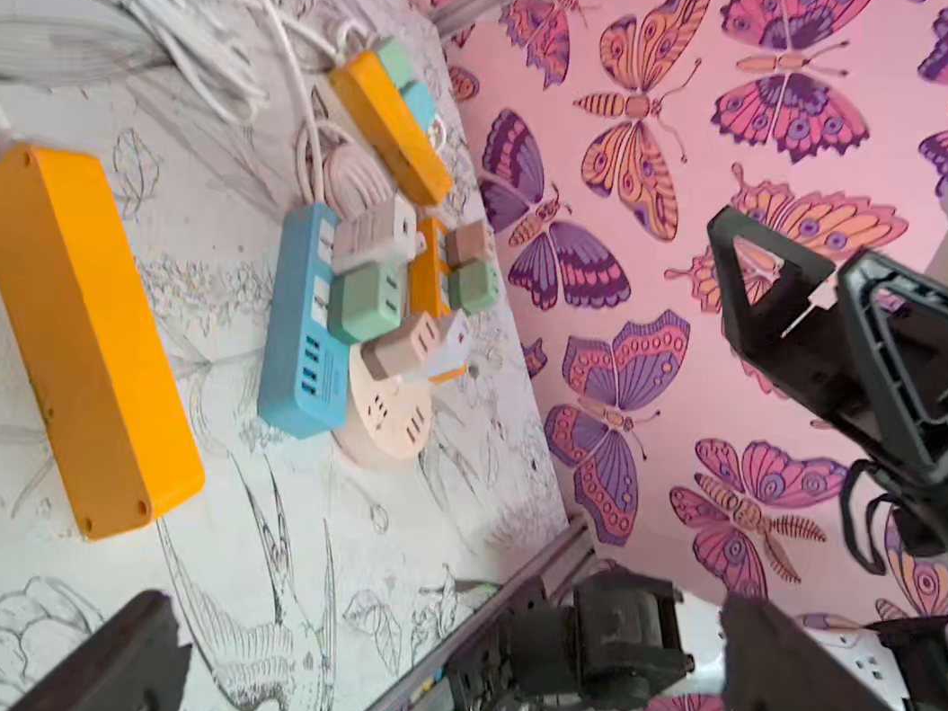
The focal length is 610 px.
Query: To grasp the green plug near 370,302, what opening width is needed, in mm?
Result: 53
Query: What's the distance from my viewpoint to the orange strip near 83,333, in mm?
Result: 251
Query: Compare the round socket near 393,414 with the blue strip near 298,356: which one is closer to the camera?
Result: blue strip
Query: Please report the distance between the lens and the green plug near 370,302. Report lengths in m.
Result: 0.399
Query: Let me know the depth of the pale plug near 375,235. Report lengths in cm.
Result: 42.4
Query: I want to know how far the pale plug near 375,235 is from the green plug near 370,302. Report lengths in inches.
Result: 2.0
